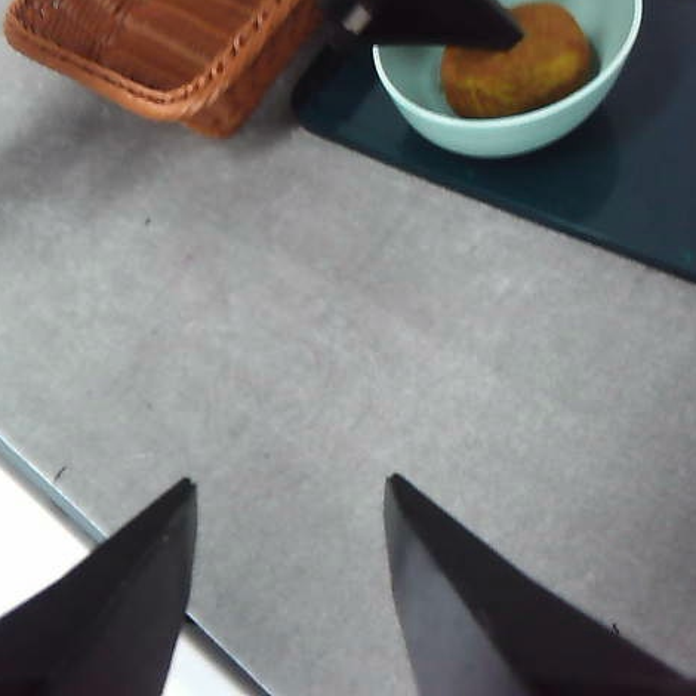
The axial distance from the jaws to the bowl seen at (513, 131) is 0.21 m.
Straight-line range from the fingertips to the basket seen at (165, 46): 0.41 m.
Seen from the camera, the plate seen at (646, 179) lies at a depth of 0.32 m.
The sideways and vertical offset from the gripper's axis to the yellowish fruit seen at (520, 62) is 0.11 m right and 0.08 m up.
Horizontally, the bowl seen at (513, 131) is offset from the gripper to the right.
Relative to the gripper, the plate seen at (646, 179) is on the right.
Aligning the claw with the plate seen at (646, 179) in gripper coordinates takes 0.17 m right and 0.03 m up.
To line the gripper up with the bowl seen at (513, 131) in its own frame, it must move 0.05 m up.
